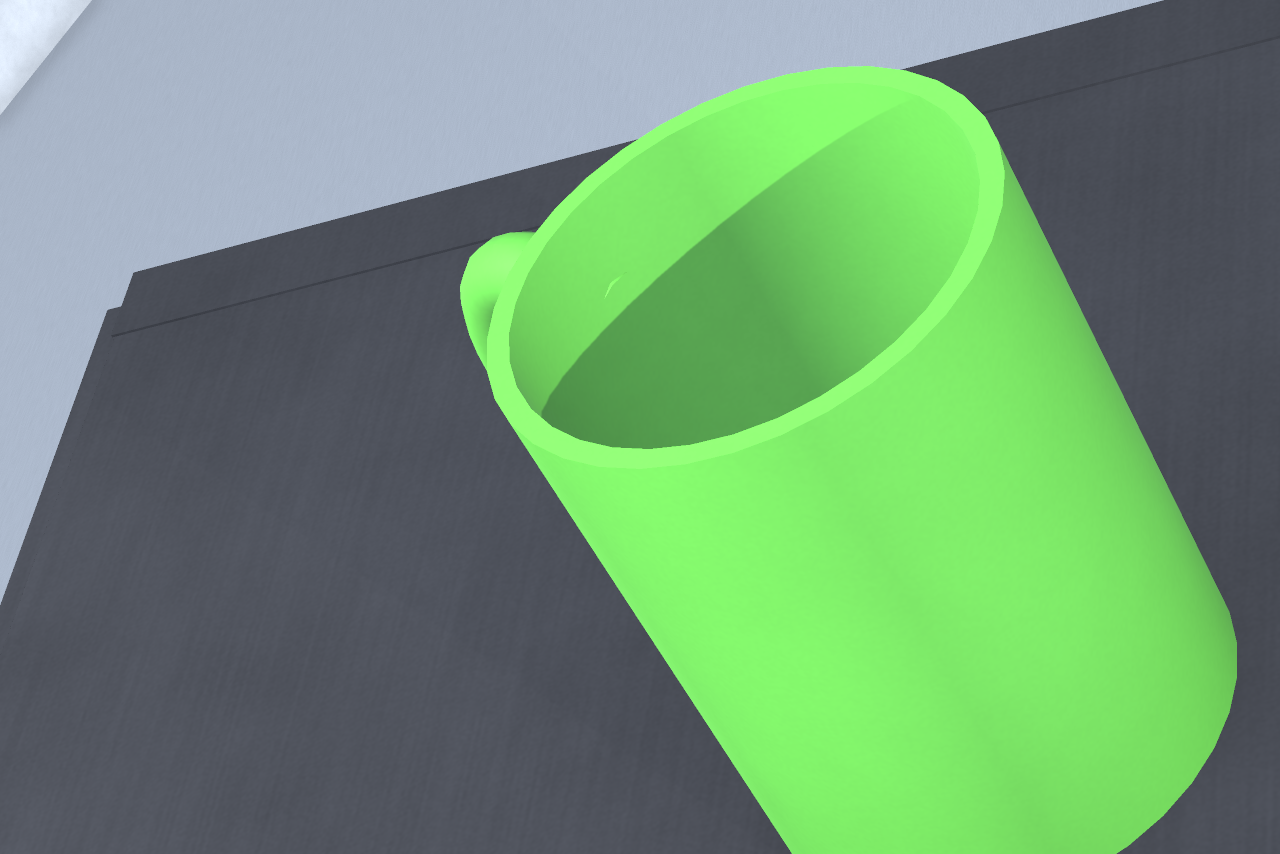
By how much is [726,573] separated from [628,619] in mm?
106

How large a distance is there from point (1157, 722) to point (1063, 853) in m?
0.020

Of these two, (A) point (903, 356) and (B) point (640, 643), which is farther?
(B) point (640, 643)

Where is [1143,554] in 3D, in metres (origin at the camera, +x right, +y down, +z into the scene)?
(0.061, 0.015, 0.417)

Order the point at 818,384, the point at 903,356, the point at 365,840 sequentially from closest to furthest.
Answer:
the point at 903,356, the point at 818,384, the point at 365,840

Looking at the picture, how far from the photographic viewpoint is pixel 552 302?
42.4cm

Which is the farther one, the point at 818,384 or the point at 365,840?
the point at 365,840

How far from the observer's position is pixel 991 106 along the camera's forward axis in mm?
546

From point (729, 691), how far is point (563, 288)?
0.178ft

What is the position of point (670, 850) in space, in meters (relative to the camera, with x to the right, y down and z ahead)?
(0.004, 0.057, 0.463)

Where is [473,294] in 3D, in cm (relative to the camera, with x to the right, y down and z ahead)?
(-2.2, -1.7, 45.3)

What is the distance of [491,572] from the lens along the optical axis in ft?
1.706

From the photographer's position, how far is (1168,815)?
0.429 metres

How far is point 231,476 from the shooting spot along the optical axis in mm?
566

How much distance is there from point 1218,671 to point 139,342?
0.789ft

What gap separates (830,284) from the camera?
0.445m

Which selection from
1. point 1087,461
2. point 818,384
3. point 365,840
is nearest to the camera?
point 1087,461

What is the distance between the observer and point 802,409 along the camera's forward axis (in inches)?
14.93

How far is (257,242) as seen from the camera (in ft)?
2.007

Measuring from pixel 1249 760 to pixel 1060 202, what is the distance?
0.121 meters

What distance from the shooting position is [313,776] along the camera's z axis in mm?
505
